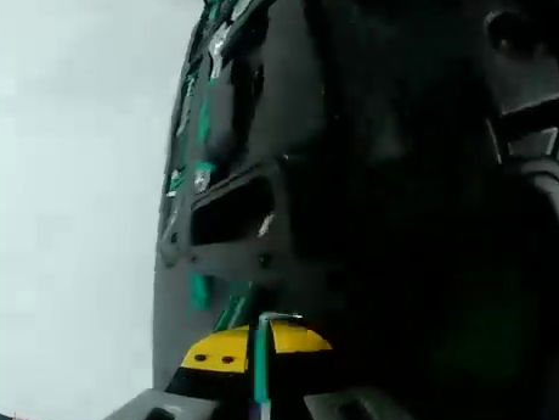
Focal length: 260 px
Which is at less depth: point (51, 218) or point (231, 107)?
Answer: It looks like point (231, 107) is nearer.
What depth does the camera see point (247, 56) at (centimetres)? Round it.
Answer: Estimated at 16 centimetres.
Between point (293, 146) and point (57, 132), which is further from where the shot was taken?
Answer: Point (57, 132) is further away.
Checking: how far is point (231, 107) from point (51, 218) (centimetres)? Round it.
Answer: They're about 51 centimetres apart.
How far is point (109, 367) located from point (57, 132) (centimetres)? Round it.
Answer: approx 56 centimetres
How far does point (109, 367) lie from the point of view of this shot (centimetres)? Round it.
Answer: That's 42 centimetres.
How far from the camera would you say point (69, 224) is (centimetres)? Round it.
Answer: Roughly 41 centimetres from the viewpoint.
